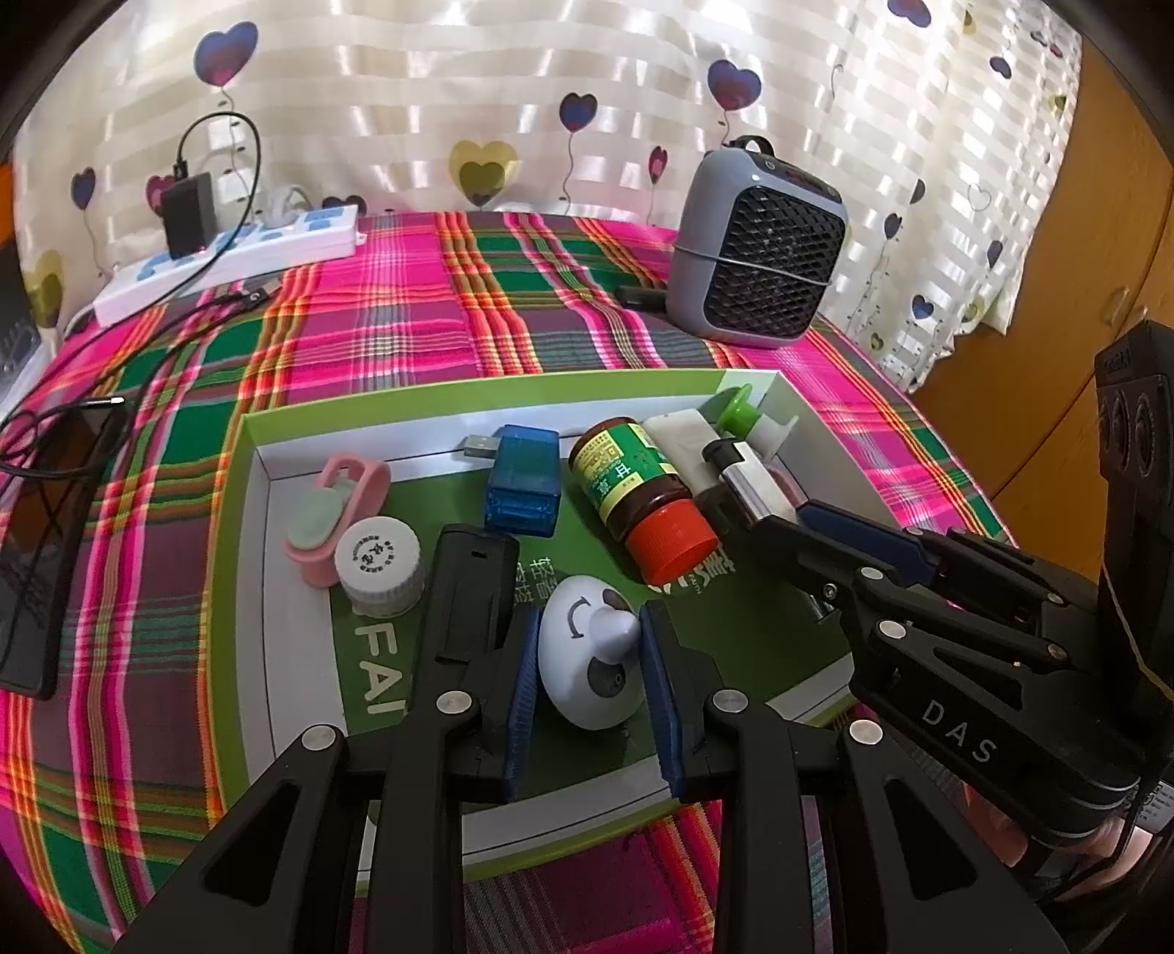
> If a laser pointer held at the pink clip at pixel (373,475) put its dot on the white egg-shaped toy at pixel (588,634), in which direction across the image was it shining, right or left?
right
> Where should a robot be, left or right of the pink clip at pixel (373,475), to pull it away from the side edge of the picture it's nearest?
right
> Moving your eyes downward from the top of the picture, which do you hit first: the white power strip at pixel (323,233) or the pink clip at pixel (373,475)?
the white power strip
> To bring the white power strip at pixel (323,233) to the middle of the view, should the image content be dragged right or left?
right
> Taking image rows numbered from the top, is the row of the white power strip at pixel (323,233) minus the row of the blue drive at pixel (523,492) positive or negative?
negative
